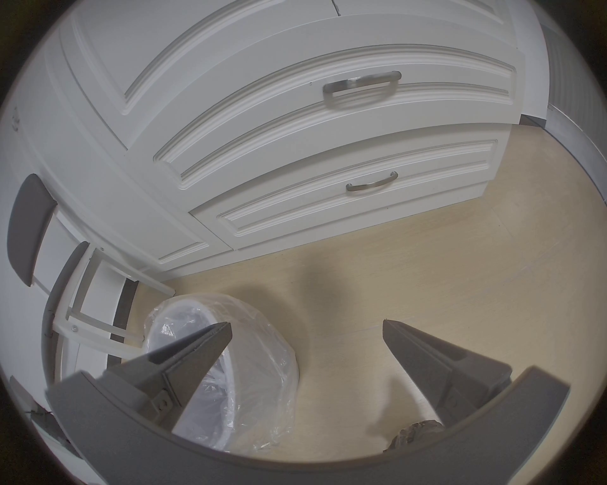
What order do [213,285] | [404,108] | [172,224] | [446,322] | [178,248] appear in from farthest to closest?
[213,285] → [178,248] → [172,224] → [446,322] → [404,108]

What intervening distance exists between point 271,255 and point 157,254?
42.0cm

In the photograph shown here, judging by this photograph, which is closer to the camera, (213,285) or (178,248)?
(178,248)

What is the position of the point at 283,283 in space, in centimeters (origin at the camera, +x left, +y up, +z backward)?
(5.5, -11.1, -44.5)

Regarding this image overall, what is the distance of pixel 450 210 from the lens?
14.60 inches

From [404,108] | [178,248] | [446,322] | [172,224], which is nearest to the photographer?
[404,108]

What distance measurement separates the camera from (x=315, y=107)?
0.602 ft

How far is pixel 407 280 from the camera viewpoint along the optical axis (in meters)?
0.33

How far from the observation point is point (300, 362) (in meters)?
0.32

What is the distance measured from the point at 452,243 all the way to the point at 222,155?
0.54m

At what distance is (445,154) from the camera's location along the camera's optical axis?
0.24m

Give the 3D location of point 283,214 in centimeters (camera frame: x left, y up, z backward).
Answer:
(4.6, 6.5, -37.4)

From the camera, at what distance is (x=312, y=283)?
1.363ft

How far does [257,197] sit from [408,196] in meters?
0.34

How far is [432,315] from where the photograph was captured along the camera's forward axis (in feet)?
0.89

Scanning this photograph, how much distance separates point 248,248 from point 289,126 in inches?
14.32

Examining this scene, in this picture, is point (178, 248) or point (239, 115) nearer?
point (239, 115)

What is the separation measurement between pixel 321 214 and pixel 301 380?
379 millimetres

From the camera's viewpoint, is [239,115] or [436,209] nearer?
[239,115]

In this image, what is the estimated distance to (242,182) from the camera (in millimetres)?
275

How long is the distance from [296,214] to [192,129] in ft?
0.86

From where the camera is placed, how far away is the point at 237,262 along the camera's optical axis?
1.785ft

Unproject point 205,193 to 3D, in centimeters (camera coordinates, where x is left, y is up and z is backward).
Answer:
(19.2, 9.7, -28.4)
